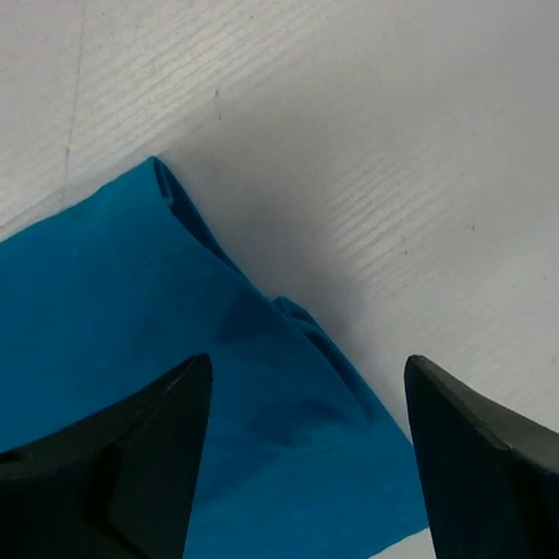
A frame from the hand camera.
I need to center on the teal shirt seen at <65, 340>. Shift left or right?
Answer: left
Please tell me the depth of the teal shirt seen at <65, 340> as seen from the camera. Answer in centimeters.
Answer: 16
